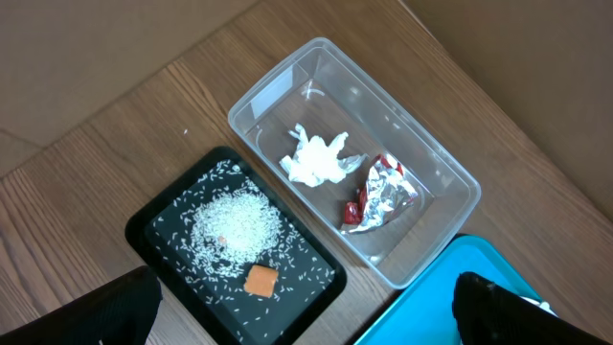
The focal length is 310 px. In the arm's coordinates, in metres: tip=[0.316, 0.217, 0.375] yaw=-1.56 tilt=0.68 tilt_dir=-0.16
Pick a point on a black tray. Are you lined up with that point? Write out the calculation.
Black tray: pixel (280, 315)
Spot straight below the gripper: (271, 247)
Offset right in the picture ≈ 0.015 m
Offset up in the picture ≈ -0.096 m
Picture right, in the arm's axes = (cos(yaw), sin(yaw)) = (cos(-1.56), sin(-1.56)) = (0.011, -1.000)
Picture up, in the arm's axes = (-sin(yaw), cos(yaw)) = (1.000, 0.011)
Move = offset right × picture right + offset up × picture up = 0.015 × (0.011, -1.000) + (-0.096) × (1.000, 0.011) = (-0.096, -0.016) m
New position = tip + move = (0.316, 0.217) + (-0.096, -0.016) = (0.220, 0.201) m
Length of the move = √((-0.096)² + (-0.016)²) = 0.097 m
Lined up (within 0.02 m)? 0.097 ≥ 0.02, so no
